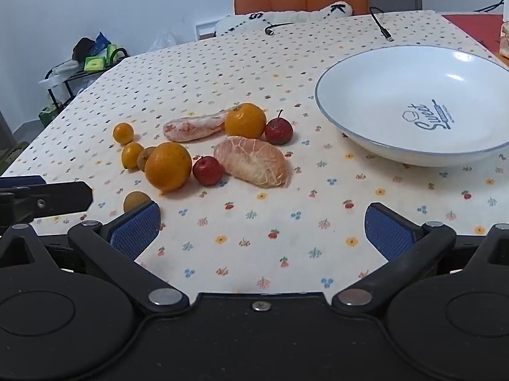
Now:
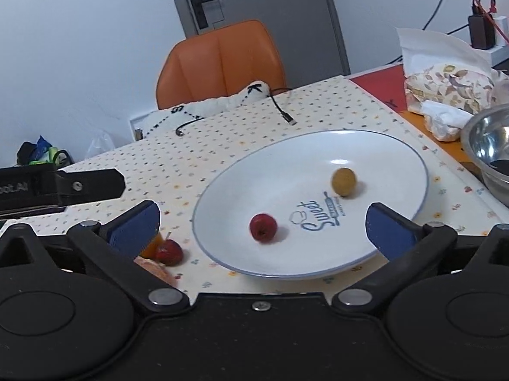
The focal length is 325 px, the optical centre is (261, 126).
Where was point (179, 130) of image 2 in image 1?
[269, 30]
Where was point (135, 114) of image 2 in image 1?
[202, 21]
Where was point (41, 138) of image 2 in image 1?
[100, 35]
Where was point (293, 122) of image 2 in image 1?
[391, 38]
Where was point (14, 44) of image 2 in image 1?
out of view
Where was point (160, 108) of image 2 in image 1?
[237, 13]
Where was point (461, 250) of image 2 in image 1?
on the gripper
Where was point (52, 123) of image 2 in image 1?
[114, 21]
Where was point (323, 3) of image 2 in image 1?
out of view
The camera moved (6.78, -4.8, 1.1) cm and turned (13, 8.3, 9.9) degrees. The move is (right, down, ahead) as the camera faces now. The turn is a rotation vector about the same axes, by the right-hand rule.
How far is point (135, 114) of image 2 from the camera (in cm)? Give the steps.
Same point in image 1: (202, 21)
Lens distortion: too large to triangulate
Estimated depth ≈ 188.0 cm
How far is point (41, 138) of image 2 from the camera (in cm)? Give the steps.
Same point in image 1: (100, 35)
Lens distortion: too large to triangulate
Estimated depth ≈ 176.6 cm
